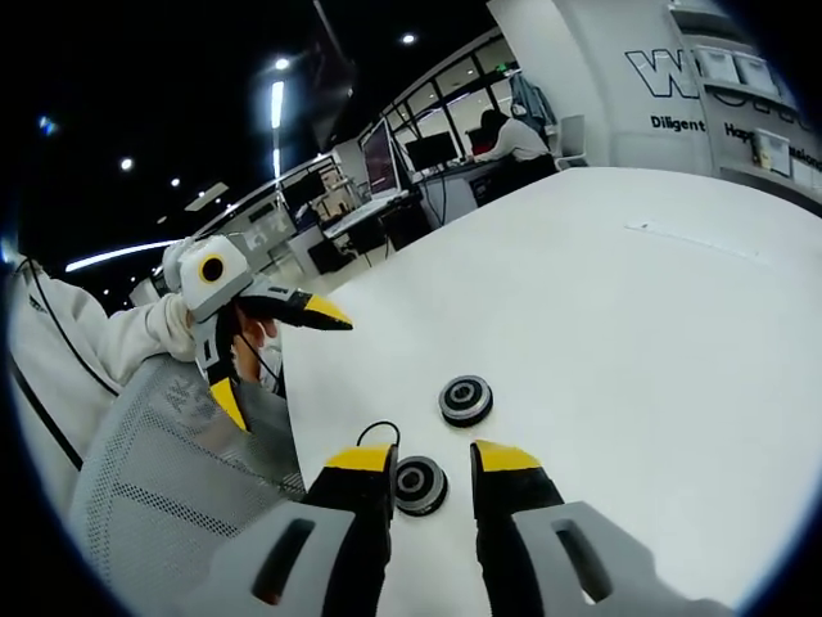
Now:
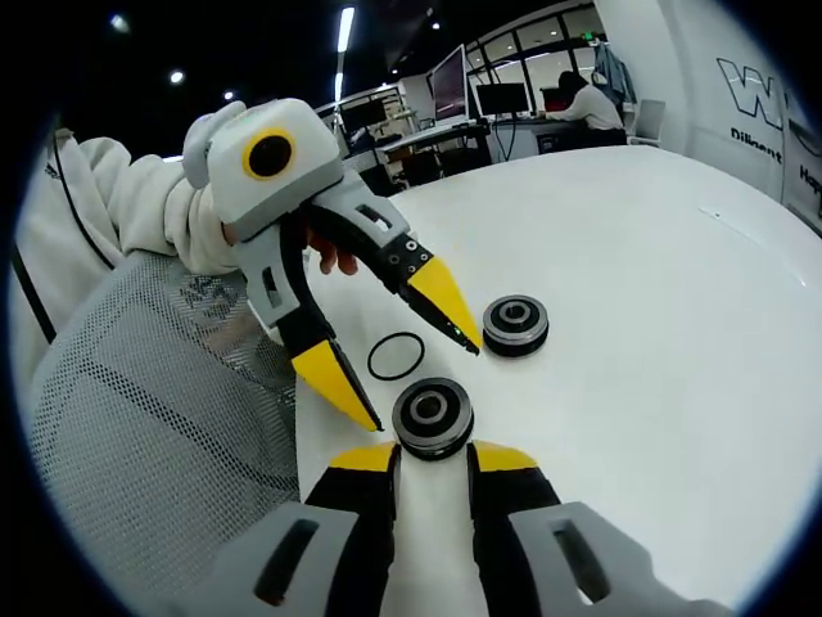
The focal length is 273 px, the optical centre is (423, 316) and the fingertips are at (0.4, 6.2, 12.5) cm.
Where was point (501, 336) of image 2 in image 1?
[456, 414]
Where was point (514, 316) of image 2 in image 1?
[462, 396]
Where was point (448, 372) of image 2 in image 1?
[420, 449]
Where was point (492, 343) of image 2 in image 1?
[450, 420]
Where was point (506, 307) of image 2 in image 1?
[455, 390]
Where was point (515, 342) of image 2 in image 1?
[468, 416]
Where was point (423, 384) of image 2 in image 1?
[403, 463]
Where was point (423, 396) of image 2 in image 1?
[405, 472]
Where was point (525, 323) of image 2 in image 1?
[473, 398]
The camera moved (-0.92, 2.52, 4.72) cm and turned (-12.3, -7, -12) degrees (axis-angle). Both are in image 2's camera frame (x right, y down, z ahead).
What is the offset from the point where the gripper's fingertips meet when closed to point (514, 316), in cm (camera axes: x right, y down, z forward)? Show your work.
In image 1: (462, 396)
Lens distortion: too large to triangulate
Depth by eye ≈ 16.5 cm
Right of the camera ≈ 5.7 cm
Down from the camera ≈ 0.0 cm
From the fingertips = (right, down, depth) - fingertips = (5.7, 0.0, 16.5) - (0.4, 6.2, 12.5) = (5.3, -6.2, 4.0) cm
If I closed now, would that point be between the fingertips? no
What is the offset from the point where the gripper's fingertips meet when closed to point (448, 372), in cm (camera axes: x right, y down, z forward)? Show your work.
In image 1: (420, 449)
Lens distortion: too large to triangulate
Depth by eye ≈ 17.1 cm
Right of the camera = (x - centre x) · depth / focal length = (448 - 423) · 17.1 / 273 = 1.6 cm
Down from the camera = (y - centre y) · depth / focal length = (372 - 316) · 17.1 / 273 = 3.5 cm
From the fingertips = (right, down, depth) - fingertips = (1.6, 3.5, 17.1) - (0.4, 6.2, 12.5) = (1.2, -2.7, 4.6) cm
If I closed now, would that point be between the fingertips? no
